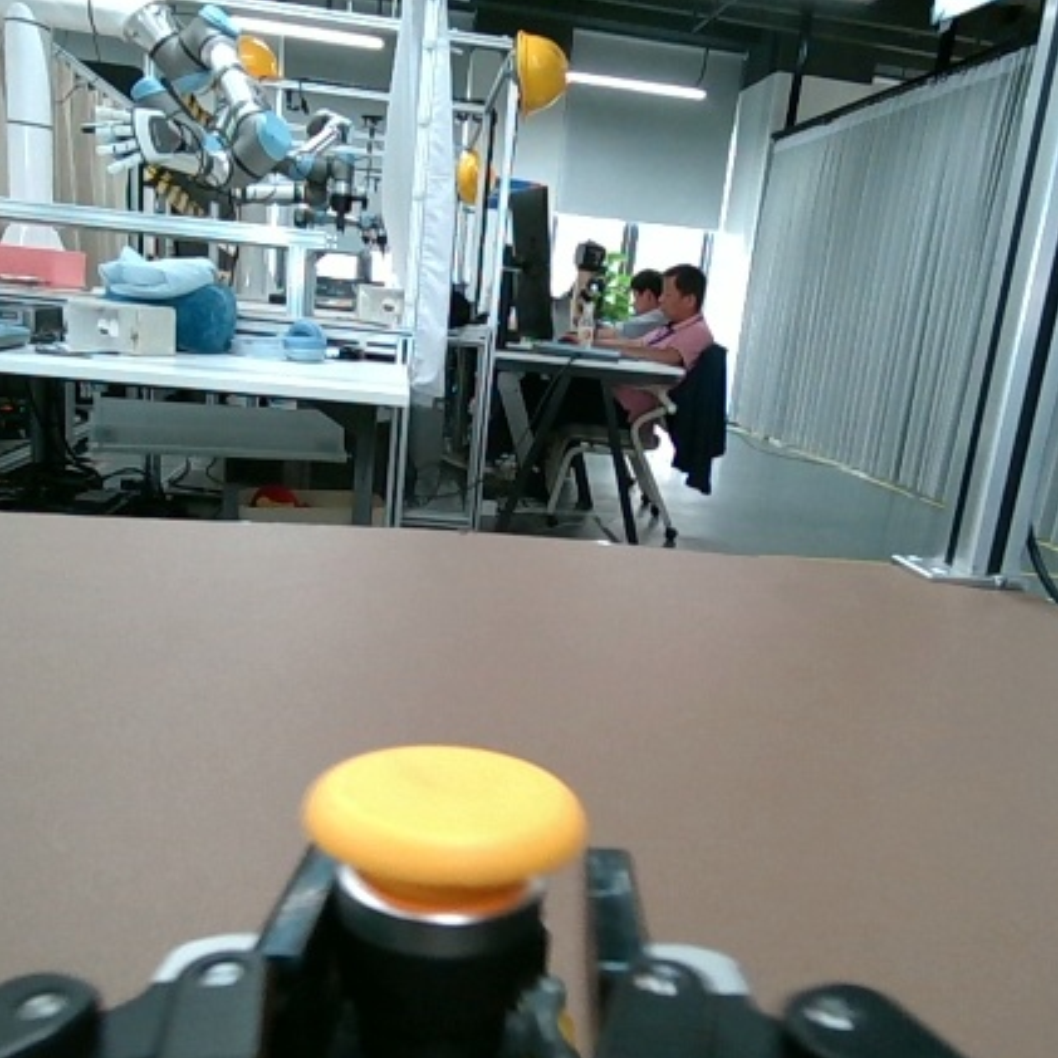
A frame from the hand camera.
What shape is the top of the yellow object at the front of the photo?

It is round, like a flattened dome.

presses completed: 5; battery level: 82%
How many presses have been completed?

5 presses

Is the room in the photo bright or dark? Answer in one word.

Bright

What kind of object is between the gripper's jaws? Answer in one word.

Button

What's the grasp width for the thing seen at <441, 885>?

0.038 meters

